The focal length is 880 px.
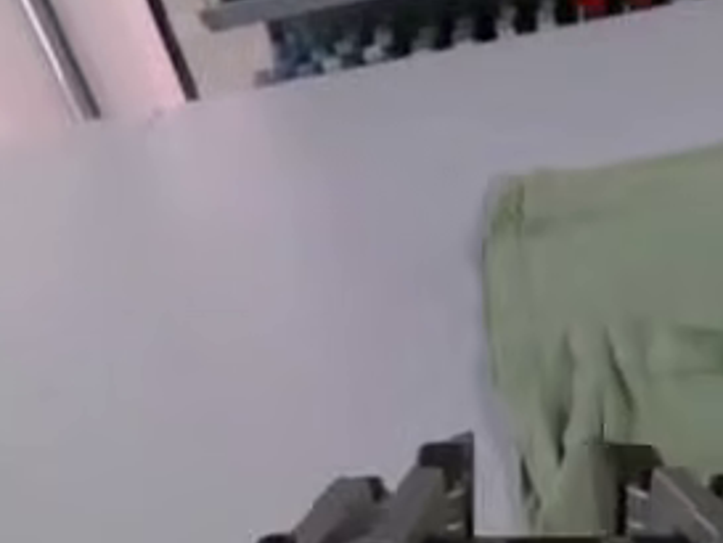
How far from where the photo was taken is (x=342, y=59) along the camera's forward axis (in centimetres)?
151.8

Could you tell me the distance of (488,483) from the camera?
1.003 ft

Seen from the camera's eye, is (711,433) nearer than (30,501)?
Yes

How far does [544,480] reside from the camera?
293 millimetres

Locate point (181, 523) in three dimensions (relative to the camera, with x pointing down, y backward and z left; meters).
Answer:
(0.094, -0.341, 0.066)

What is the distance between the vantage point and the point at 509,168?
500 mm

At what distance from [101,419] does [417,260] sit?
165mm

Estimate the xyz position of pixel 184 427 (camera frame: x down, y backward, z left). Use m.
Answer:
(0.067, -0.390, 0.074)

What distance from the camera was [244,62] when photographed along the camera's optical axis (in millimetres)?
2020

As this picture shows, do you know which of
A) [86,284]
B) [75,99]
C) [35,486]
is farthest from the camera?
[75,99]

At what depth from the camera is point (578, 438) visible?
11.90 inches

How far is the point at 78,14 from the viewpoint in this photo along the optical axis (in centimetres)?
219.2

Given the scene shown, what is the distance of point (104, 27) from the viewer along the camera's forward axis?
7.202ft

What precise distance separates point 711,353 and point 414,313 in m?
0.142

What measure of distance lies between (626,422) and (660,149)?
0.695 ft

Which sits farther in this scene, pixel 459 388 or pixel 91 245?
pixel 91 245

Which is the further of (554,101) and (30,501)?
(554,101)

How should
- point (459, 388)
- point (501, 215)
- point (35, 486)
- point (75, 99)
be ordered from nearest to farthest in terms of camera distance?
point (459, 388) → point (35, 486) → point (501, 215) → point (75, 99)

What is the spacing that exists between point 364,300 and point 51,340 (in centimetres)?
17.8

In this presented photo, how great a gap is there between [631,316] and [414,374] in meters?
0.094

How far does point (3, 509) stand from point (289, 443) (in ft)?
0.404

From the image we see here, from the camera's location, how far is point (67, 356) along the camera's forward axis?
475 mm

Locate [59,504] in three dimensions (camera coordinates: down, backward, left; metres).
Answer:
(0.094, -0.374, 0.120)
